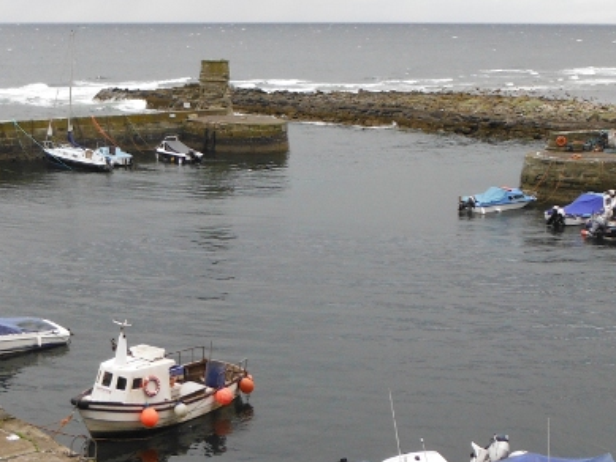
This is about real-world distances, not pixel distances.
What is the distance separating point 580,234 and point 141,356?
32.0 m

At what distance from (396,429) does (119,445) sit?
7.21 m

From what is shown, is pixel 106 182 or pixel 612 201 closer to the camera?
pixel 612 201

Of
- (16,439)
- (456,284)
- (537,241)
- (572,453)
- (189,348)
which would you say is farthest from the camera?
(537,241)

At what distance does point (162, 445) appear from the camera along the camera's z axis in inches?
1042

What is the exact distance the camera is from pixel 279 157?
79804 mm

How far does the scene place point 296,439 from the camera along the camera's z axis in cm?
2652

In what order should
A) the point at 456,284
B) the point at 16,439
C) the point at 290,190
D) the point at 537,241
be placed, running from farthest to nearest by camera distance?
the point at 290,190
the point at 537,241
the point at 456,284
the point at 16,439

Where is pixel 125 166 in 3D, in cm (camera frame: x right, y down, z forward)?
(-1359, -478, 7533)

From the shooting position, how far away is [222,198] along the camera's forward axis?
62.5m

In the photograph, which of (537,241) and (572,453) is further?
(537,241)

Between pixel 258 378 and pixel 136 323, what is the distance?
676cm

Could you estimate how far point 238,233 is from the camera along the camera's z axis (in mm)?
51629

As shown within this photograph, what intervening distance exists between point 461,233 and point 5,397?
29.1 meters

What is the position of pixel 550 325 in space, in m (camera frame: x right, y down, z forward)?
(8.61, 3.36, 36.46)

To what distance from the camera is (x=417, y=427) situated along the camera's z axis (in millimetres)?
27266

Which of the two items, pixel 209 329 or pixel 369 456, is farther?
pixel 209 329

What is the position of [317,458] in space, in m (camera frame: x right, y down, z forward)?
(0.23, 5.70, 25.35)

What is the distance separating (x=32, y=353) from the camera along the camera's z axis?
32654 millimetres

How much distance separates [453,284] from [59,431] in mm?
20217

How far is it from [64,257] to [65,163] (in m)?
29.0

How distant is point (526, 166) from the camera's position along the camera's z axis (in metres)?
64.9

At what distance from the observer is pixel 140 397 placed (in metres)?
26.4
